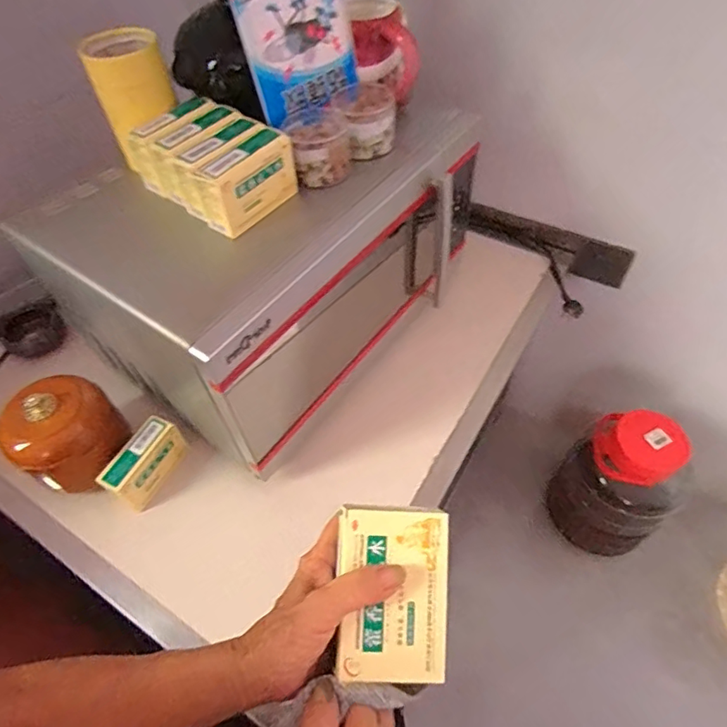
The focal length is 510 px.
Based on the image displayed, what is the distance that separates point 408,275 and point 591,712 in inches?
42.75

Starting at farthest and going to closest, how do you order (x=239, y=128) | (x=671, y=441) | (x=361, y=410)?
(x=671, y=441), (x=361, y=410), (x=239, y=128)

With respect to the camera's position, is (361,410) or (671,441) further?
(671,441)

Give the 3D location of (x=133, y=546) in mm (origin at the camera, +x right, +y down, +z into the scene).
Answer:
(-298, 238, 660)

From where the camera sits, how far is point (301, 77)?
1.946 ft

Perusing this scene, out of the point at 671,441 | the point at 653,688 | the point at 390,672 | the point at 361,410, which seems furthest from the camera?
the point at 653,688

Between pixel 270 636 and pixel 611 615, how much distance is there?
3.864 feet

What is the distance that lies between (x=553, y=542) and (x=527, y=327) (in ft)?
2.17

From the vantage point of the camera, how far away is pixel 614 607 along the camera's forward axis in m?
1.21

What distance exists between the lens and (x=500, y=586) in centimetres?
128.3

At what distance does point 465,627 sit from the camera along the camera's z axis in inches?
50.61

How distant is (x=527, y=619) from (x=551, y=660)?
99 mm

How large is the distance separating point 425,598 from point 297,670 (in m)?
0.09

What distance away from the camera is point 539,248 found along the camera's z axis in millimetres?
969

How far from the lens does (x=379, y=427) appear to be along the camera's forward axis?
727mm

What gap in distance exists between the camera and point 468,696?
1213mm

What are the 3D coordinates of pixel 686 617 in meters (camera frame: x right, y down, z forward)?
(0.704, 0.553, 1.107)

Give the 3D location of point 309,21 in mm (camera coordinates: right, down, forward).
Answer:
(-60, -383, 568)

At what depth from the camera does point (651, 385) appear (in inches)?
45.48

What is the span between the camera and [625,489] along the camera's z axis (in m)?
0.96

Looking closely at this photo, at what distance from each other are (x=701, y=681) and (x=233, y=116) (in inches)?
54.32

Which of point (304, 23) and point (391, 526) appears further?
point (304, 23)

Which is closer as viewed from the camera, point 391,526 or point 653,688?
point 391,526
